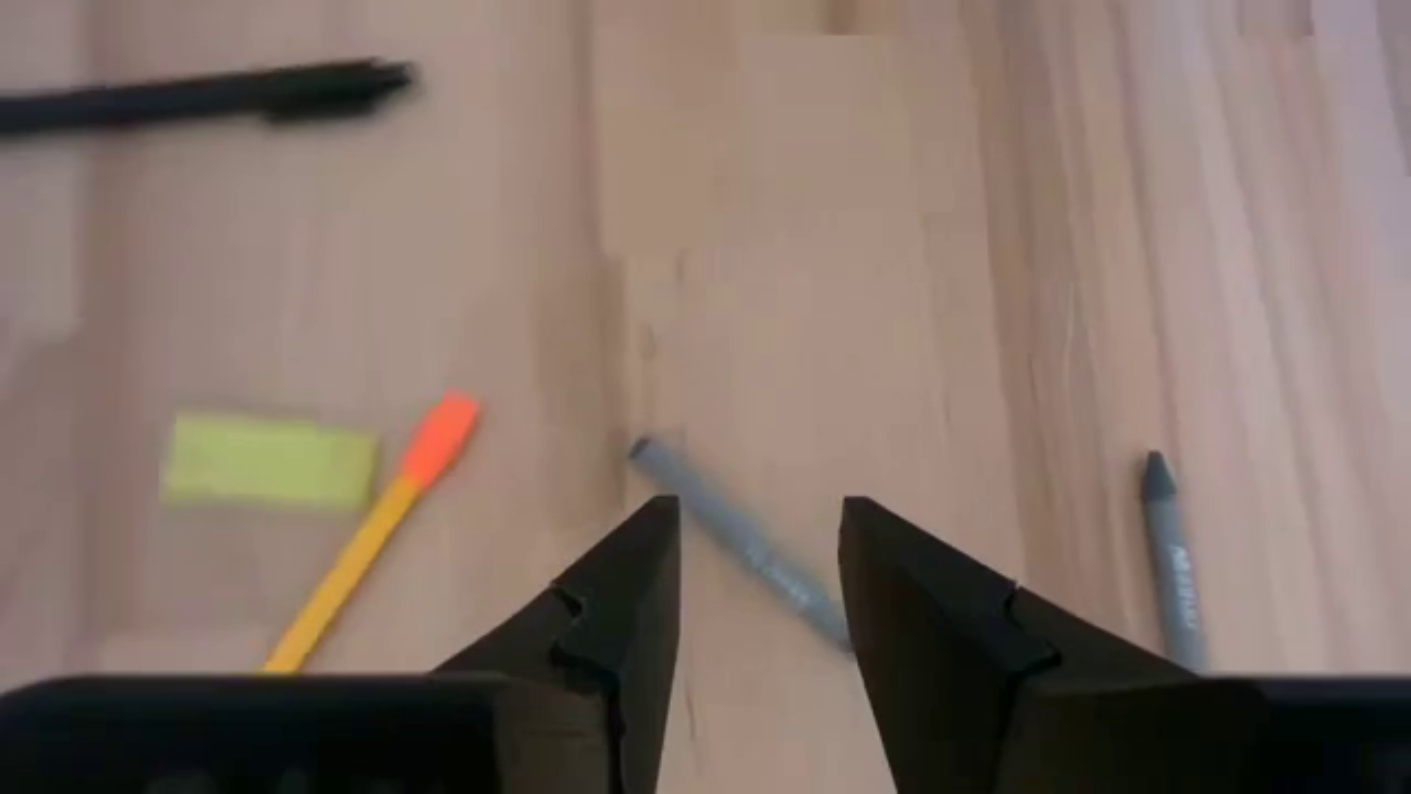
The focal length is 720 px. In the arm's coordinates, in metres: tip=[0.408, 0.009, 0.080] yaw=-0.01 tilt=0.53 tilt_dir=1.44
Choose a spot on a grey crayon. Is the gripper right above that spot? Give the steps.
Grey crayon: at (733, 541)
Spot straight below the gripper: (719, 523)
Gap right in the image ≈ 0.004 m
Gap up in the image ≈ -0.005 m
Image right, in the arm's axes = (cos(yaw), sin(yaw)) = (cos(-0.01), sin(-0.01)) = (1.000, -0.010)
Image up, in the arm's axes = (-sin(yaw), cos(yaw)) = (0.010, 1.000)
Move = gap right * image right + gap up * image up = 0.004 * (1.000, -0.010) + (-0.005) * (0.010, 1.000) = (0.004, -0.005) m
New position = tip + move = (0.408, 0.009) + (0.004, -0.005) = (0.412, 0.004) m
Length of the move = sqrt(0.004^2 + (-0.005)^2) = 0.006 m
Lined up (within 0.02 m)? 0.006 < 0.02, so yes
